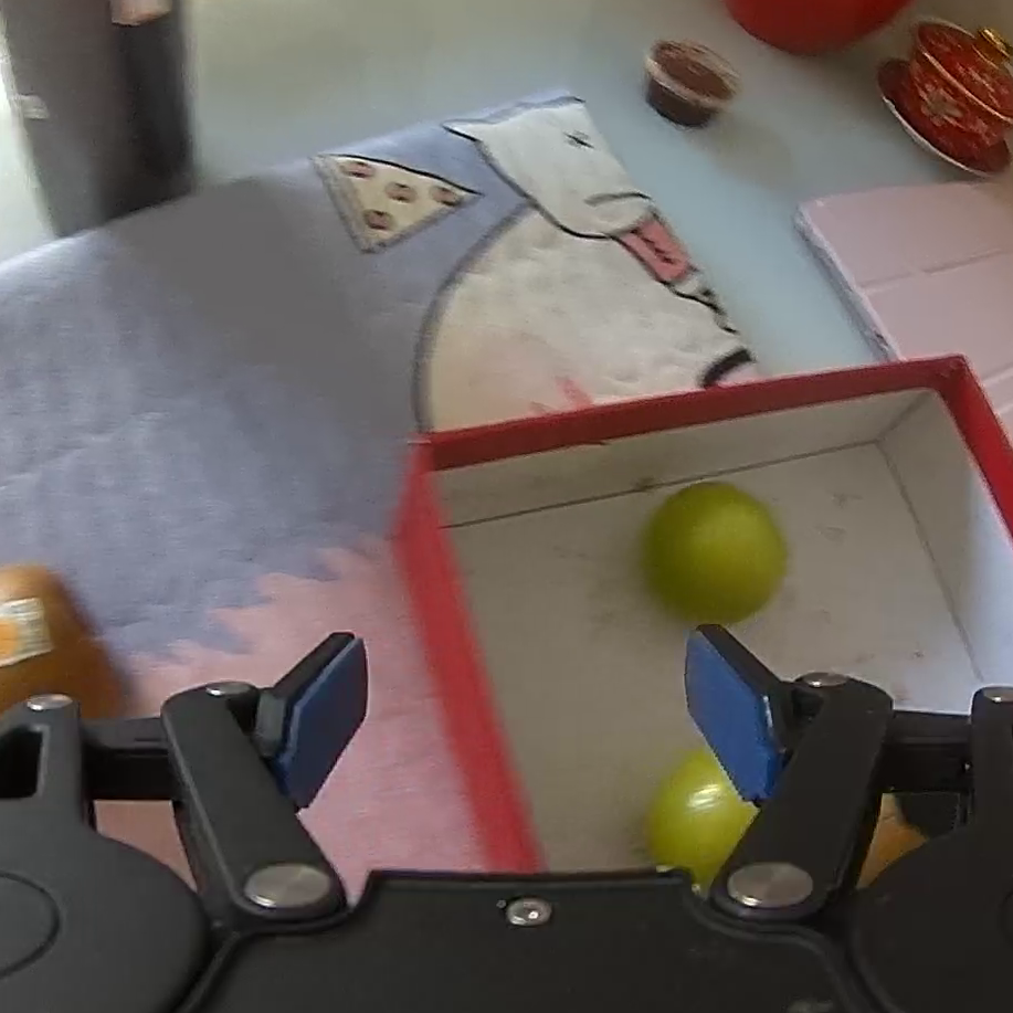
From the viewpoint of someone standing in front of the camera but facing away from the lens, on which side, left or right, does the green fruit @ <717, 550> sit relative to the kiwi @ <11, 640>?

Right.

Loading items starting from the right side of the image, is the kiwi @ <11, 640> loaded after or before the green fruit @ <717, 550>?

After.

